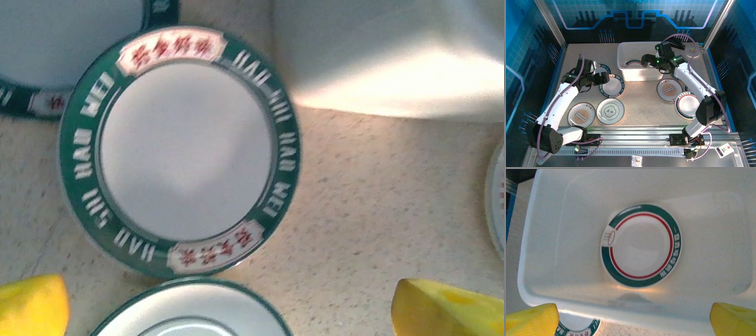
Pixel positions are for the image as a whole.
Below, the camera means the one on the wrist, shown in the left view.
Tell me whether the jaws would still fall short of the lettered plate at pixel <178, 151> once pushed 10 cm along their axis. Answer: Yes
Sideways move to line up with the lettered plate at pixel <178, 151>, please. In cm, please. Answer: 3.9 cm to the left or so.
